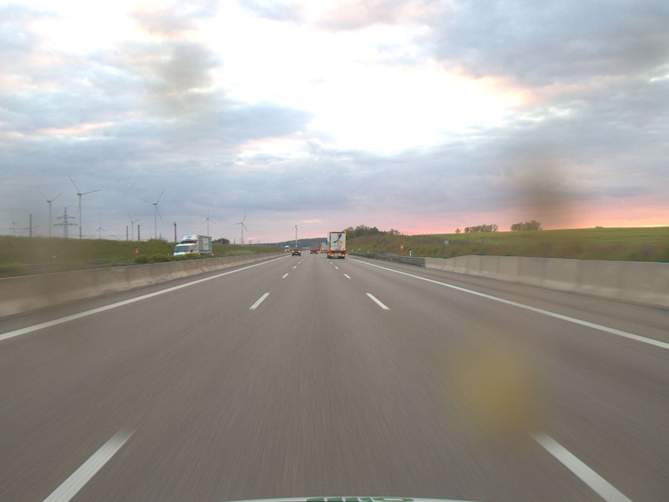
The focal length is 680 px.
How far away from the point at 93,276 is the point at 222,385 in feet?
45.3

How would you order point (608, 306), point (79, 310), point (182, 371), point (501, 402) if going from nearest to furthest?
1. point (501, 402)
2. point (182, 371)
3. point (79, 310)
4. point (608, 306)

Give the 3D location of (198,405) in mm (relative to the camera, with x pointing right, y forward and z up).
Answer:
(-1284, 6383, -1391)

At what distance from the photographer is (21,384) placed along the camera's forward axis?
23.6ft

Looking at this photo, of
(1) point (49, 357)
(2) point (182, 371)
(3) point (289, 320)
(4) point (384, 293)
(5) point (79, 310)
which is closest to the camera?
(2) point (182, 371)

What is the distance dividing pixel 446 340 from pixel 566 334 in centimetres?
245

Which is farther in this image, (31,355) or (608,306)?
(608,306)

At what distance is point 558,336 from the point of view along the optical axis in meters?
11.7

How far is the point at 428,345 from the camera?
10493 millimetres

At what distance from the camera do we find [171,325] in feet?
42.2

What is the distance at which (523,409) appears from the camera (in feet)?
21.0

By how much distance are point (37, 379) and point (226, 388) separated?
220 cm

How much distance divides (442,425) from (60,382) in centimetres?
425

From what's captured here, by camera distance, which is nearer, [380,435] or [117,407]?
[380,435]

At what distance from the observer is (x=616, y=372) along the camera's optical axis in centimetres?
843

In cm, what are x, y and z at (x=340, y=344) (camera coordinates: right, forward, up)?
(10, 1052, -138)

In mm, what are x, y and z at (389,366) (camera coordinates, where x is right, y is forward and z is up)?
(697, 8634, -1404)

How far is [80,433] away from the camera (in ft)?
17.7

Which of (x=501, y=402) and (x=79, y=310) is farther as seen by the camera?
(x=79, y=310)

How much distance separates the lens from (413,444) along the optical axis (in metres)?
5.22

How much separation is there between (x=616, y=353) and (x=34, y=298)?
12305 mm

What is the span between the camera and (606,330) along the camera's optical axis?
12726 millimetres

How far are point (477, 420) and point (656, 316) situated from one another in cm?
1119
